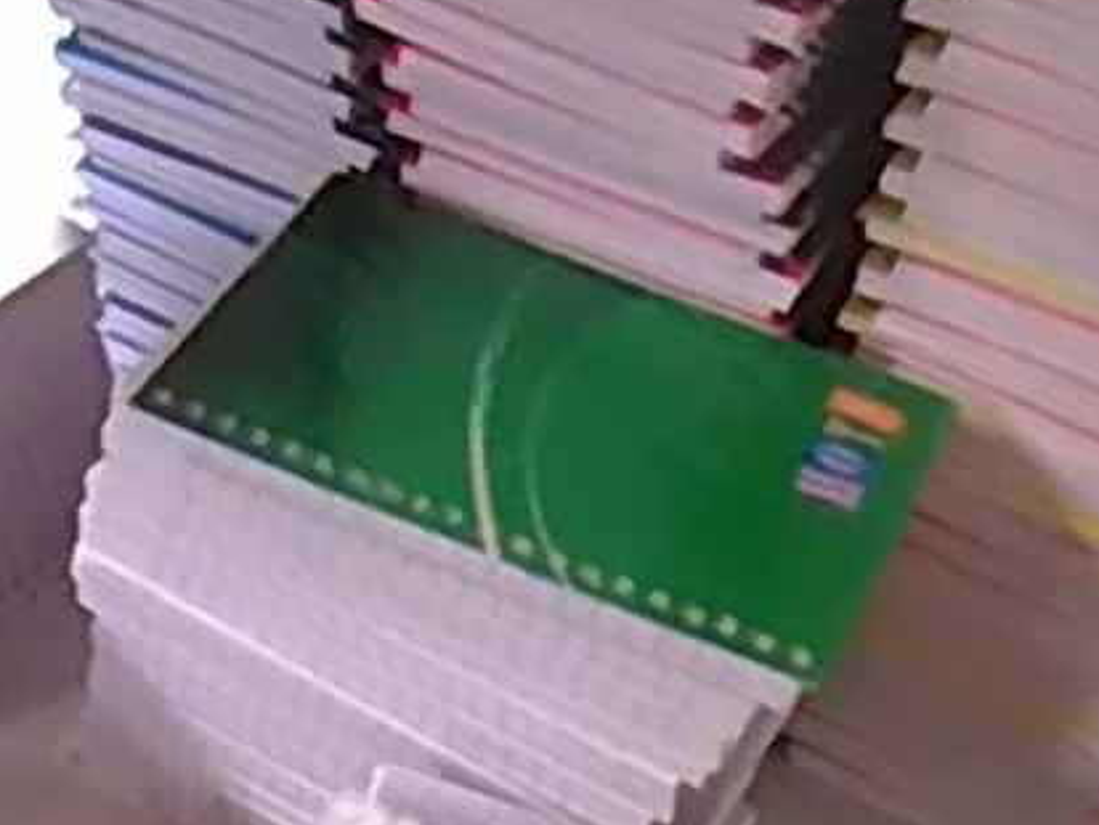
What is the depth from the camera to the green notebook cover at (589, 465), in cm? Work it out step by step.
Edges: (235, 283), (892, 554)
Real size parallel to the image plane ≈ 13.0 cm
Size in pixels = √((892 - 235)² + (554 - 283)²) = 711 px
Focal length ≈ 2090 px
Distance = focal length × real size / size in pixels = 2090 × 13.0 / 711 = 38.2 cm
